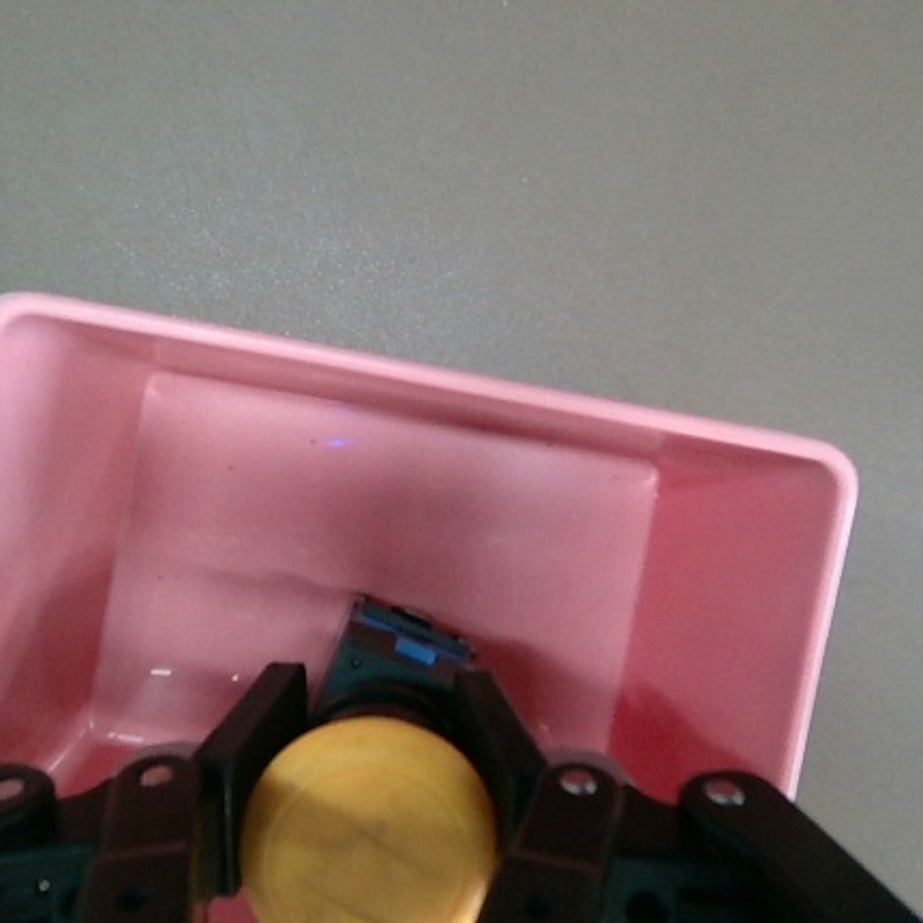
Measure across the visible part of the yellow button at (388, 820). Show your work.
Real span ≈ 3.7 cm
Opposite edges: (245, 820), (493, 820)
Apparent span = 493 - 245 = 248 px
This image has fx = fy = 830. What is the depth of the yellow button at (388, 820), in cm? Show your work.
Distance from the camera = focal length × real span / apparent span = 830 × 3.7 / 248 = 12.4 cm
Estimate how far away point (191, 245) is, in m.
0.196
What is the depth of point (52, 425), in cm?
14.9
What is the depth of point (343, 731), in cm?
12.4
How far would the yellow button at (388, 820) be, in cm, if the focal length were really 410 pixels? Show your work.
Distance from the camera = focal length × real span / apparent span = 410 × 3.7 / 248 = 6.1 cm
